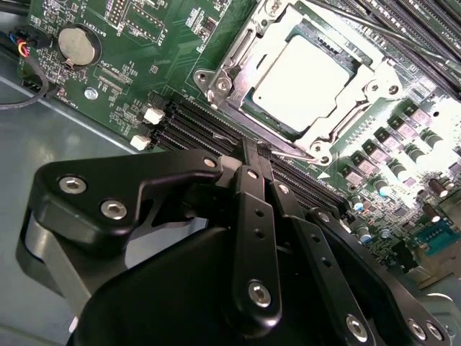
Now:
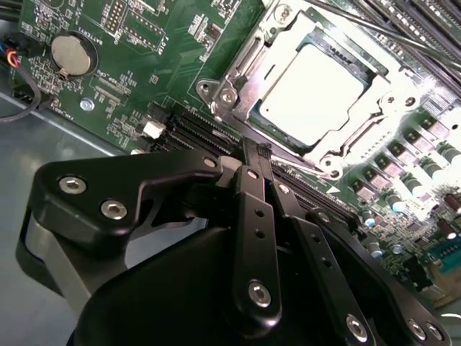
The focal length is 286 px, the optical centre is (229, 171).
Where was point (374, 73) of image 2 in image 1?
[359, 63]
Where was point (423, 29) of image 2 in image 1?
[404, 22]
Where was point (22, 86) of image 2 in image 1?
[31, 76]
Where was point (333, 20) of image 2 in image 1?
[319, 13]
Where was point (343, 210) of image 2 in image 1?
[334, 195]
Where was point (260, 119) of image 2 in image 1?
[253, 106]
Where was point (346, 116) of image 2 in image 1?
[334, 103]
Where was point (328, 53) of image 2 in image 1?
[316, 44]
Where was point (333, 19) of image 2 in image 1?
[319, 11]
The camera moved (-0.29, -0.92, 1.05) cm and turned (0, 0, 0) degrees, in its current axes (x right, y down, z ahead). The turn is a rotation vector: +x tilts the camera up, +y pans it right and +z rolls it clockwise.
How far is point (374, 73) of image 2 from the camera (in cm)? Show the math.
Same point in image 1: (359, 63)
Lens distortion: small
Corrected for the turn = (359, 63) rotated by (0, 0, 0) degrees = (359, 63)
Disparity in x = 359 - 374 = -15 px
Pixels from centre = 359 - 229 = 130 px
Depth = (focal length * move right - pixels from centre * move ahead) / disparity = (286 * (-0.29) - 130 * 1.05) / (-15) = (-82.94 - 136.5) / (-15) = -219.44 / (-15) = 14.6 cm
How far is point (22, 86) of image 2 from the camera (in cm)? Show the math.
Same point in image 1: (31, 76)
Lens distortion: small
Corrected for the turn = (31, 76) rotated by (0, 0, 0) degrees = (31, 76)
Disparity in y = 76 - 86 = -10 px
Pixels from centre = 76 - 171 = -95 px
Depth = (focal length * move down - pixels from centre * move ahead) / disparity = (286 * (-0.92) - (-95) * 1.05) / (-10) = (-263.12 - (-99.75)) / (-10) = -163.37 / (-10) = 16.3 cm
